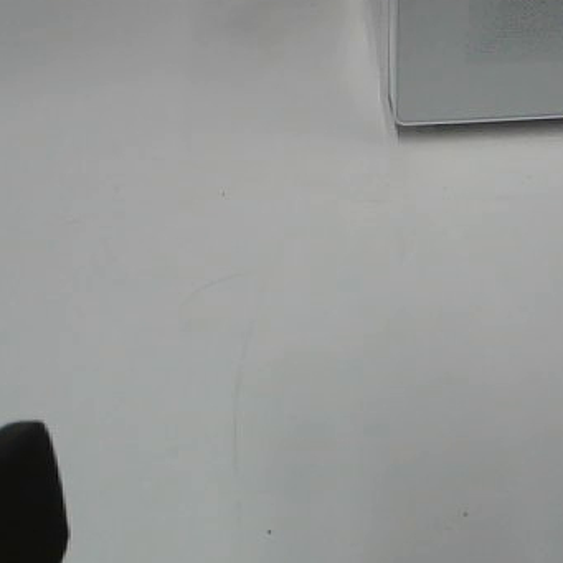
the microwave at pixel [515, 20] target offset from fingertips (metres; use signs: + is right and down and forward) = 0.083, -0.046, 0.406
